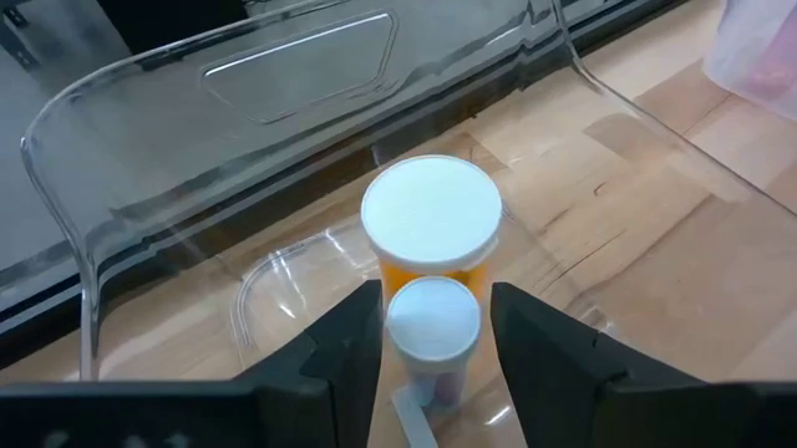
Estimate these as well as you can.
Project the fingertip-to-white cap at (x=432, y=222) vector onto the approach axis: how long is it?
Close to 2.1 cm.
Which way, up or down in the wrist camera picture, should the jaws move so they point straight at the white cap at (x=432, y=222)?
Shift up, then it points at the white cap at (x=432, y=222).
